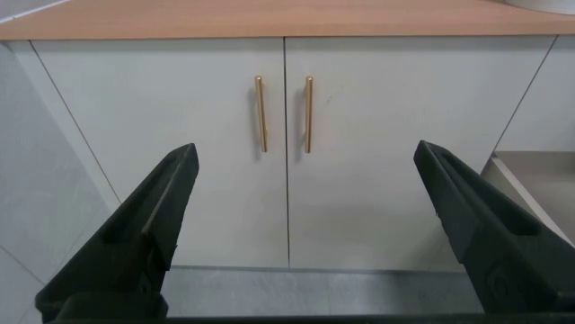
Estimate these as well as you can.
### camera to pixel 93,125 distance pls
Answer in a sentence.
Measured from the camera, pixel 93,125 is 0.562 m away.

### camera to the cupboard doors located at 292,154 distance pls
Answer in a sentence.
Measured from the camera, the cupboard doors located at 292,154 is 0.599 m away.

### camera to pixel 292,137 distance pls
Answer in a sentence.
Measured from the camera, pixel 292,137 is 0.572 m away.

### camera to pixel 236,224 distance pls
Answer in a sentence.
Measured from the camera, pixel 236,224 is 0.750 m away.

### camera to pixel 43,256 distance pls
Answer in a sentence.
Measured from the camera, pixel 43,256 is 0.536 m away.

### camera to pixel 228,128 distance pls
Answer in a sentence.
Measured from the camera, pixel 228,128 is 0.560 m away.

